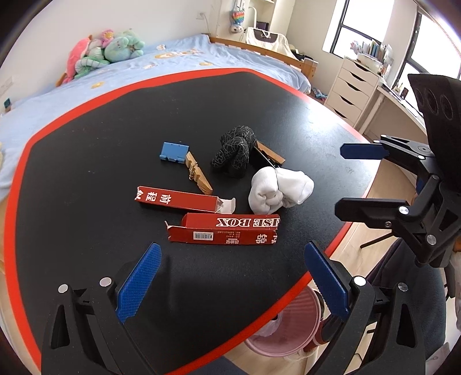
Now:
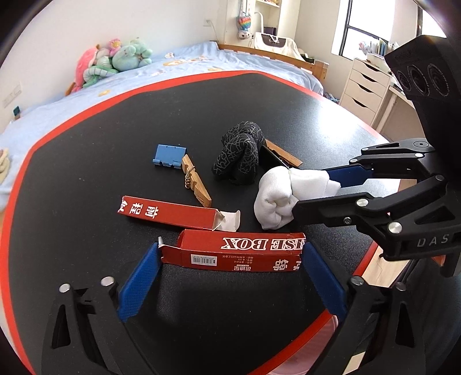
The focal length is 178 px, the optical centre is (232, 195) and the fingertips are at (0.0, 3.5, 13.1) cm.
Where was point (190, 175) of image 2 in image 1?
[194, 169]
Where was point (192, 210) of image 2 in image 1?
[198, 198]
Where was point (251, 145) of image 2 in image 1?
[243, 147]
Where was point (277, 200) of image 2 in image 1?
[267, 193]
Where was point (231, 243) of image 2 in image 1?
[224, 222]
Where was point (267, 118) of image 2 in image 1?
[256, 118]
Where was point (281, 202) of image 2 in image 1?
[270, 195]
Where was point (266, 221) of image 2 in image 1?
[259, 210]
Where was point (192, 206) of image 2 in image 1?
[198, 195]
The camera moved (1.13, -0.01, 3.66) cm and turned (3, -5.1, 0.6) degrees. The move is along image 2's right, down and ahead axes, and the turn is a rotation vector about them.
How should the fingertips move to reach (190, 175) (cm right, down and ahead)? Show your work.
Same point in image 1: (194, 169)
Lens distortion: small
Without the rotation = (194, 169) rotated by (-3, 5.1, -0.6) degrees = (210, 179)
Disparity in x = 210 - 190 = 20 px
Pixels from centre = 210 - 232 = -22 px
Depth = (focal length * move right - pixels from centre * move ahead) / disparity = (178 * 1.13 - (-22) * 3.66) / 20 = (201.14 - (-80.52)) / 20 = 281.66 / 20 = 14.1 cm
Right of the camera = (x - centre x) * depth / focal length = (190 - 232) * 14.1 / 178 = -3.3 cm
Down from the camera = (y - centre y) * depth / focal length = (175 - 195) * 14.1 / 178 = -1.6 cm
From the fingertips = (right, down, depth) - fingertips = (-3.3, -1.6, 14.1) - (0.0, 3.5, 13.1) = (-3.3, -5.1, 1.0) cm
Would closing now pinch that exact spot? no
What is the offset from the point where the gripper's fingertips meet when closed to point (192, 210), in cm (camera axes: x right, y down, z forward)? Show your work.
Same point in image 1: (198, 198)
Lens distortion: small
Without the rotation = (198, 198) rotated by (-3, 5.1, -0.6) degrees = (214, 208)
Disparity in x = 214 - 192 = 22 px
Pixels from centre = 214 - 232 = -18 px
Depth = (focal length * move right - pixels from centre * move ahead) / disparity = (178 * 1.13 - (-18) * 3.66) / 22 = (201.14 - (-65.88)) / 22 = 267.02 / 22 = 12.1 cm
Right of the camera = (x - centre x) * depth / focal length = (192 - 232) * 12.1 / 178 = -2.7 cm
Down from the camera = (y - centre y) * depth / focal length = (210 - 195) * 12.1 / 178 = 1.0 cm
From the fingertips = (right, down, depth) - fingertips = (-2.7, 1.0, 12.1) - (0.0, 3.5, 13.1) = (-2.7, -2.5, -1.0) cm
Would closing now pinch that exact spot? no
